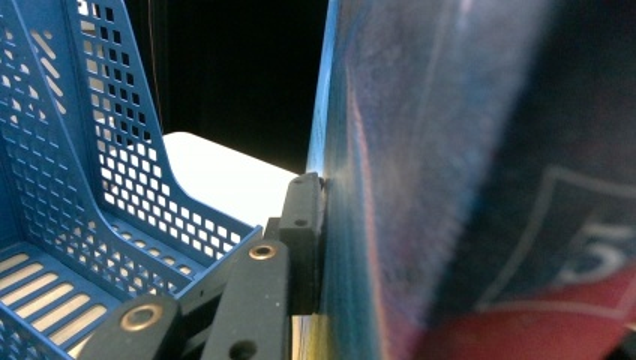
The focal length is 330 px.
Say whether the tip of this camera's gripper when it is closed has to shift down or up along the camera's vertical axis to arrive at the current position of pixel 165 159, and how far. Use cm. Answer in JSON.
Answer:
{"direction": "up", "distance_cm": 2.9}

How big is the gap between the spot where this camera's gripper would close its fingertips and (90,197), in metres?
0.255

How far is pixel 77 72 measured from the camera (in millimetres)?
344

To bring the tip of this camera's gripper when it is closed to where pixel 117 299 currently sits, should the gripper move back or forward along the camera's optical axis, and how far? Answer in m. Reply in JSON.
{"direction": "forward", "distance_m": 0.201}

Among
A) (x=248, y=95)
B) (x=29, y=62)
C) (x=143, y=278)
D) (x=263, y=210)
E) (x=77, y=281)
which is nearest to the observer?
(x=29, y=62)

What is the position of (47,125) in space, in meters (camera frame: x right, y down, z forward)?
(-0.220, -0.045, 0.262)

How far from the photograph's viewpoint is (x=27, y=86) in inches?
10.00

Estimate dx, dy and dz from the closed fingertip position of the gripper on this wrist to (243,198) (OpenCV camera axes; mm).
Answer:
(-130, 22, 410)

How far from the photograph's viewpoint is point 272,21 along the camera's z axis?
3.705 feet

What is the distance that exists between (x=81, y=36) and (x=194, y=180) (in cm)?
26.3

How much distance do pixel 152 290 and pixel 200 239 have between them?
83 mm

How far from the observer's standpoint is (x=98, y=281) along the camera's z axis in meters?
0.319

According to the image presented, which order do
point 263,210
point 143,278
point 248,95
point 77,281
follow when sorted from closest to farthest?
point 143,278, point 77,281, point 263,210, point 248,95

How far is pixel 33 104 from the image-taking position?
10.20 inches

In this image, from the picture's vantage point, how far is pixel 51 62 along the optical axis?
0.328 meters

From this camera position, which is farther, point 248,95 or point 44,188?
point 248,95

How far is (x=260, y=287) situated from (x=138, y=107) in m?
0.328

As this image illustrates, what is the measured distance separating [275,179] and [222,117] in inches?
34.35

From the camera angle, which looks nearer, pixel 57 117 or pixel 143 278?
pixel 57 117

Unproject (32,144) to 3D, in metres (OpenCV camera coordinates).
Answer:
(-0.251, -0.031, 0.283)

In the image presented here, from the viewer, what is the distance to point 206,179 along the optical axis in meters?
0.553

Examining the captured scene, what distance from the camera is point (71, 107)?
13.97 inches

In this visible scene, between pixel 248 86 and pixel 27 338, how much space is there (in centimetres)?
115.7

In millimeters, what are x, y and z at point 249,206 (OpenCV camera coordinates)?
(-107, 41, 510)

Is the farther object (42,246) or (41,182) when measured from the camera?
(42,246)

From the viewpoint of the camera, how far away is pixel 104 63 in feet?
1.068

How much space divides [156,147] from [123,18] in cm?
12.3
